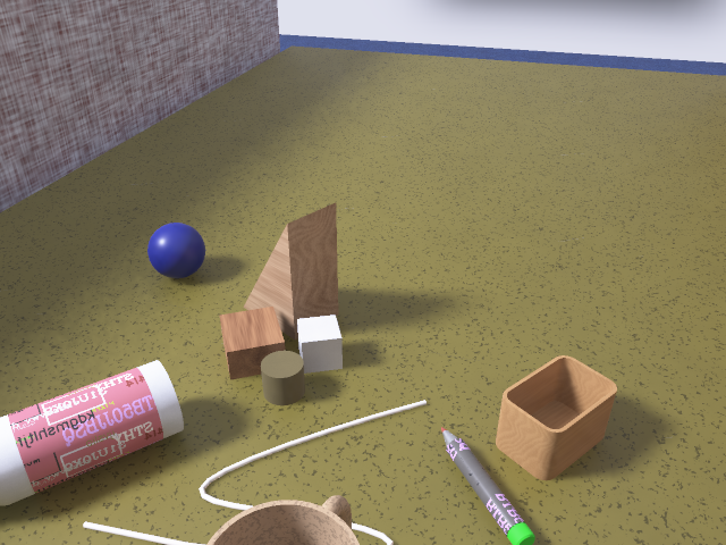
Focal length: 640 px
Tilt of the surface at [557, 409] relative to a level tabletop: 1 deg
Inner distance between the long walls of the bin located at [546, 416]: 4 centimetres
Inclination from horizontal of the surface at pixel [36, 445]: 46 deg
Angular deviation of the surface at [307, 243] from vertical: 0 deg
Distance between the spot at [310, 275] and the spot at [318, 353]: 7 centimetres
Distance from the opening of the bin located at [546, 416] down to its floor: 4 centimetres
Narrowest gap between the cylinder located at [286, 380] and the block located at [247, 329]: 1 centimetre
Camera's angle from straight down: 58 deg
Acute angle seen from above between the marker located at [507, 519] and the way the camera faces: 23 deg
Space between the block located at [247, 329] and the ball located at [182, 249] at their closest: 10 centimetres
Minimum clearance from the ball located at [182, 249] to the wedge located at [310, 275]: 7 centimetres
